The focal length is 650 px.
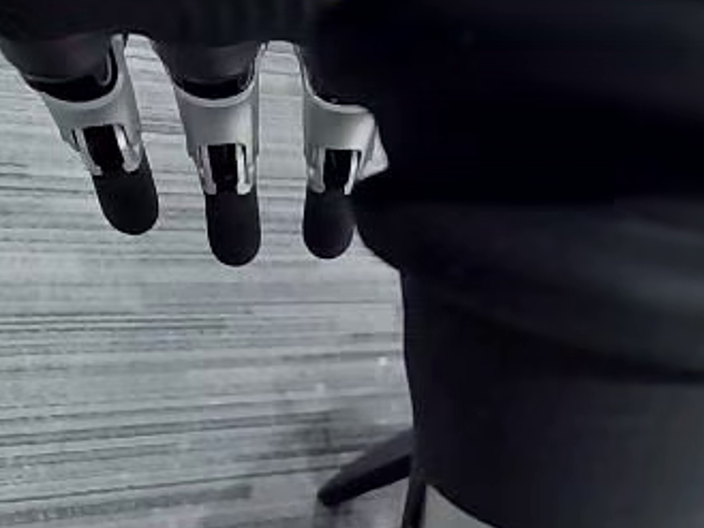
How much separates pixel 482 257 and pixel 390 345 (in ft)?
2.386

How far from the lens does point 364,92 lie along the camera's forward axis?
69mm

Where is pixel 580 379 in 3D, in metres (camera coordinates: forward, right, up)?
(0.061, 0.022, -0.011)

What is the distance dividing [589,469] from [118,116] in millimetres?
122

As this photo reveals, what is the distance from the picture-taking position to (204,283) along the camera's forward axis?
738mm

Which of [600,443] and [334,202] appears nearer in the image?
[600,443]

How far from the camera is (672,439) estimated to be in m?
0.062

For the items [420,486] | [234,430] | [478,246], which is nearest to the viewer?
[478,246]

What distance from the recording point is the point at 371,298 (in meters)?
0.800

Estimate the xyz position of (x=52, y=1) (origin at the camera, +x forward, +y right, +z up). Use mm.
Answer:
(81, -35, 31)

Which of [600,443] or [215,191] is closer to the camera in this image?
[600,443]

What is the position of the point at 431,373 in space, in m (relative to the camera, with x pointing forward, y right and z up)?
(0.072, 0.009, -0.012)

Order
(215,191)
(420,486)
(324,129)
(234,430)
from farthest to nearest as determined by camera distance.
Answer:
(234,430) → (215,191) → (324,129) → (420,486)

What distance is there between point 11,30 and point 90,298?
643 mm

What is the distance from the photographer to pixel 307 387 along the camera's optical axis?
0.723m

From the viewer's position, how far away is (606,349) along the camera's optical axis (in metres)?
0.059

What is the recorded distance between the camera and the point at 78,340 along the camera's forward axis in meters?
0.665

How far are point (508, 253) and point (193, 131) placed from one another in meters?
0.132

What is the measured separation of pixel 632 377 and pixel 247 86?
121mm

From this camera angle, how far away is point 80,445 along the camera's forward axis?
24.51 inches

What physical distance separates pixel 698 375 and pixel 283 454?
2.167ft

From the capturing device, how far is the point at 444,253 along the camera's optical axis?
0.206 feet

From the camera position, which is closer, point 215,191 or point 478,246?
point 478,246
